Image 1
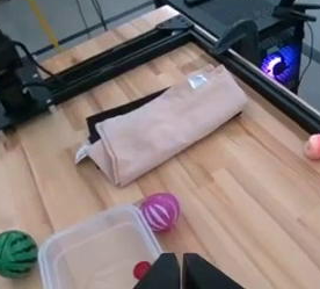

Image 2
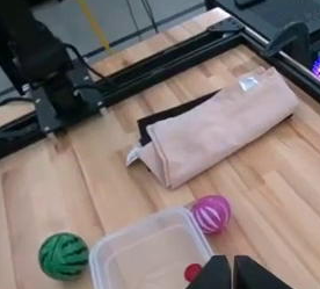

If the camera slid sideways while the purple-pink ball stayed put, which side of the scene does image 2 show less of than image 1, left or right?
right

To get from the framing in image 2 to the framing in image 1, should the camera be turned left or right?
right

